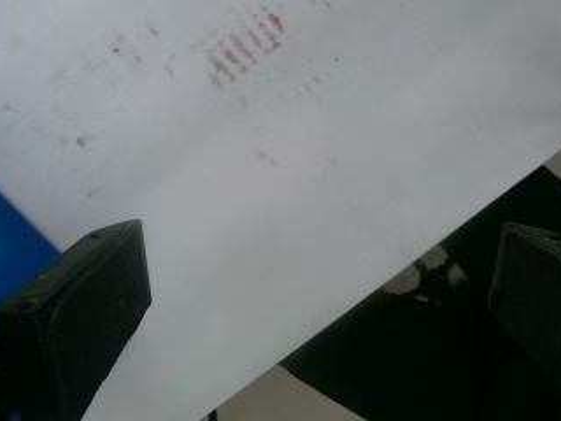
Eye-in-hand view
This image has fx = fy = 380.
What's the camera depth reading for point (423,325)?
Options: 9 inches | 18 inches | 13 inches | 27 inches
18 inches

What's the distance from my viewpoint to point (347,255)?
Options: 14 inches | 8 inches
14 inches

How far away from the viewer does point (9,41) sit?
Options: 6 inches | 11 inches
11 inches

If I drew a straight line from point (353,86) to point (99,65), how long would it be?
Options: 4 inches | 8 inches
8 inches

Quick one: depth of point (46,155)?
Options: 12 inches | 19 inches | 7 inches
12 inches

Depth estimate for point (183,249), please.
Options: 13 inches | 25 inches | 49 inches
13 inches

Estimate how far from the lens point (99,65) is.
Options: 11 inches | 21 inches
11 inches

How far would I have to move to get from point (347,255) to point (46,155) in a straight line?
Options: 2 inches | 10 inches | 3 inches | 6 inches
10 inches

